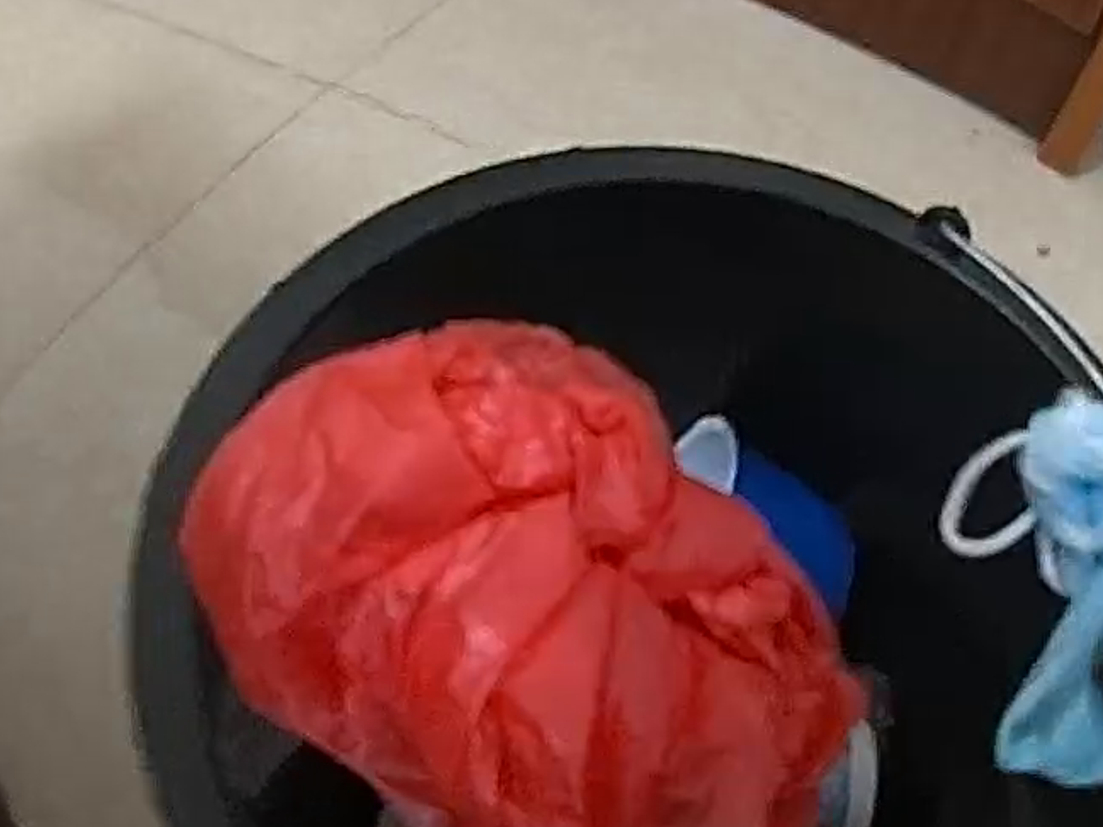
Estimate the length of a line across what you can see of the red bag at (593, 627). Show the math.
Actual size ~ 5.0 cm
Endpoints: (390, 805), (740, 500)
Apparent size = sqrt((740 - 390)**2 + (805 - 500)**2) = 464 px
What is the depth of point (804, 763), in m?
0.109
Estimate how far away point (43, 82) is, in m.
0.599
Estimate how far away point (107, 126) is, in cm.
58.2
